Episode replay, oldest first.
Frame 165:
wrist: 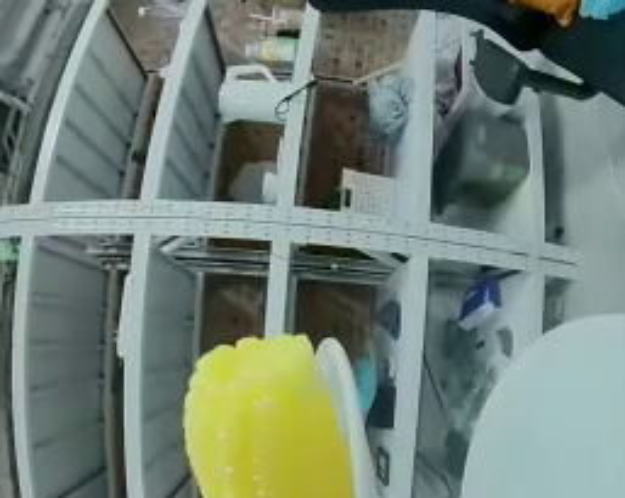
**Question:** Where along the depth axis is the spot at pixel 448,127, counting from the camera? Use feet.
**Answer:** Maybe 4.5 feet.

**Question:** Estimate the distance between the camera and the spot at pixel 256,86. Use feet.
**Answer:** Maybe 4.4 feet.

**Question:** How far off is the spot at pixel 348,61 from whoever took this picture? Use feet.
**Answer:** Approximately 6.7 feet.

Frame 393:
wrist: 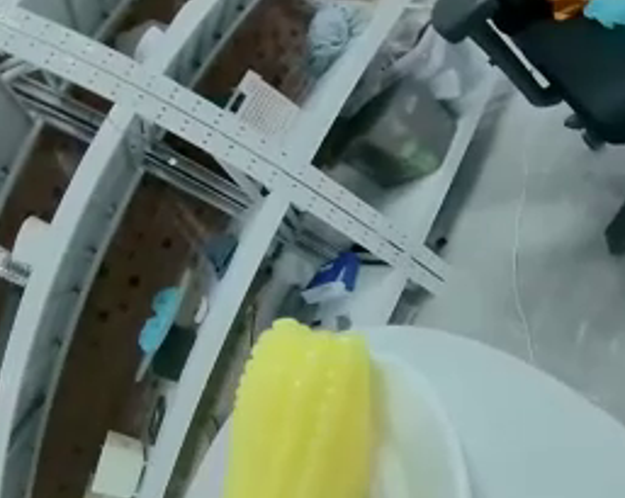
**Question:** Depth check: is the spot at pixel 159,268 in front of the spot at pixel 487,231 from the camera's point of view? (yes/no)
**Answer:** No

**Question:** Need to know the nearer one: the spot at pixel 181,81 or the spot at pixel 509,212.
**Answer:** Going with the spot at pixel 509,212.

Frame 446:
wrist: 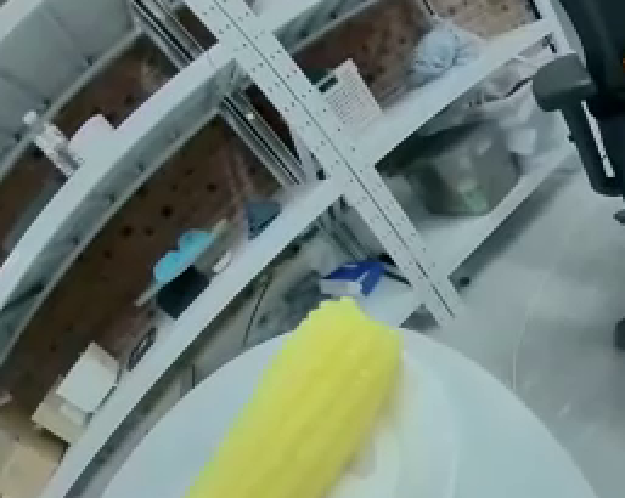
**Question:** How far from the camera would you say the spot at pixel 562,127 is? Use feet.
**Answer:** About 3.7 feet from the camera.

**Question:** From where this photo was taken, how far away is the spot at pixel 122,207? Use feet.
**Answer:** Close to 4.7 feet.

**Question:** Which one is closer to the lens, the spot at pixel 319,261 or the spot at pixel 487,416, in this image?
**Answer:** It looks like the spot at pixel 487,416 is nearer.

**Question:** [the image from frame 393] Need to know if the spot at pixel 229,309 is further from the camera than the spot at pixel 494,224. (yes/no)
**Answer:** No

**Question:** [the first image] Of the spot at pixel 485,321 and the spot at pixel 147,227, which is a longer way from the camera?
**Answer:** Farther: the spot at pixel 485,321

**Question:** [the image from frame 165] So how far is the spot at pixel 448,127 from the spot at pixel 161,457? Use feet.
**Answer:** About 5.3 feet.

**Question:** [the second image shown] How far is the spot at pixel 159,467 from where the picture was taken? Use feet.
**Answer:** It's roughly 2.7 feet from the lens.

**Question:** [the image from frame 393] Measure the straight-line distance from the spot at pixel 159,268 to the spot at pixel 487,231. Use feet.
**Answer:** About 3.9 feet.

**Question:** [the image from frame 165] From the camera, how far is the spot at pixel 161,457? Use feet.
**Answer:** Somewhere near 3.8 feet.

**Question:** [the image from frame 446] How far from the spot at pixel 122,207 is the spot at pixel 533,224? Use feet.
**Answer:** Close to 5.0 feet.

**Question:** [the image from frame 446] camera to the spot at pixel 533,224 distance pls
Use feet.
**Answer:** Close to 4.0 feet.

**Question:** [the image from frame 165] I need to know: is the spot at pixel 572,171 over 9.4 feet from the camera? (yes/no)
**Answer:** No

